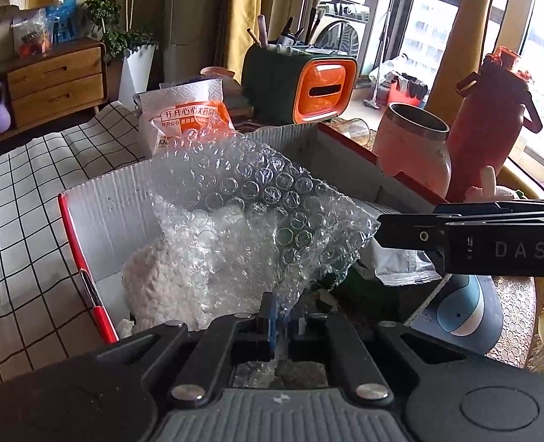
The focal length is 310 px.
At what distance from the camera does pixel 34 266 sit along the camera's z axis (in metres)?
0.252

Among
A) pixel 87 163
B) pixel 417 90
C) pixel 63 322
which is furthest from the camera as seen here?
pixel 417 90

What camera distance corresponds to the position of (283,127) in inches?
12.05

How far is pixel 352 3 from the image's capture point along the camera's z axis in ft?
5.448

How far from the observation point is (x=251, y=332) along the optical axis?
0.095m

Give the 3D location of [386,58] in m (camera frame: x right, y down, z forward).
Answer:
(1.009, -1.447, 2.389)

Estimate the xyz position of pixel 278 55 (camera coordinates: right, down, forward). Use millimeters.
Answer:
(9, -269, 461)

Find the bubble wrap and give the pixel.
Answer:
(258, 218)

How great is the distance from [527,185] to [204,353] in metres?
0.983

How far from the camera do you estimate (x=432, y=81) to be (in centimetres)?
225.2

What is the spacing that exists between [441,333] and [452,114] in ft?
2.721

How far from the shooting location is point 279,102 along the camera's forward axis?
49.5 centimetres

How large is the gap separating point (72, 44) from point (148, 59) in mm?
438

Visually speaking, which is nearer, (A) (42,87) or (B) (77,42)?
(A) (42,87)

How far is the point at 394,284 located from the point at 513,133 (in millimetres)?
329

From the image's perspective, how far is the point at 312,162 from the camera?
1.160 feet

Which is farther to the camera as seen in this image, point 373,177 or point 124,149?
point 124,149

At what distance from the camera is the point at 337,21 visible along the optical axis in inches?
65.63
